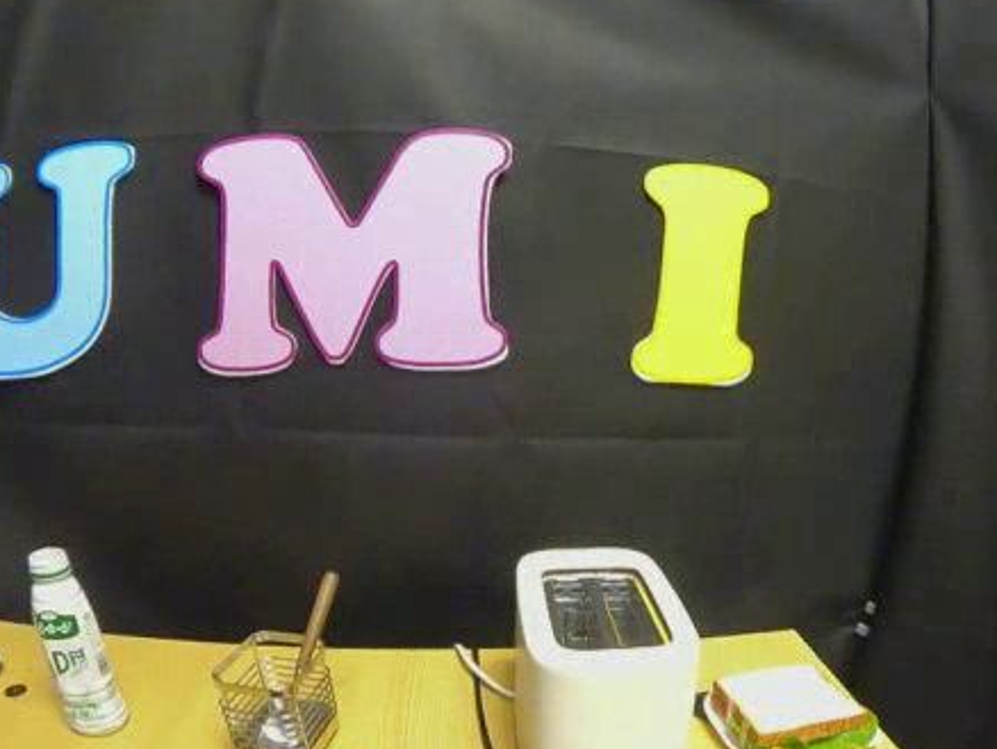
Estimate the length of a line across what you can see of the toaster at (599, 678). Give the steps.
Real span ≈ 13.0 cm
Edges: (513, 678), (697, 678)
Span in pixels = 697 - 513 = 184 px
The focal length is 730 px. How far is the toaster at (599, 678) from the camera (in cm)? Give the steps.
Depth = focal length × real span / span in pixels = 730 × 13.0 / 184 = 51.6 cm
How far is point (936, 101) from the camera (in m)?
0.928
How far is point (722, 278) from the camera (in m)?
0.911
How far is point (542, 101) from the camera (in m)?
0.822
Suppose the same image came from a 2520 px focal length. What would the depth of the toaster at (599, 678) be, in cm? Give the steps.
Depth = focal length × real span / span in pixels = 2520 × 13.0 / 184 = 178.0 cm
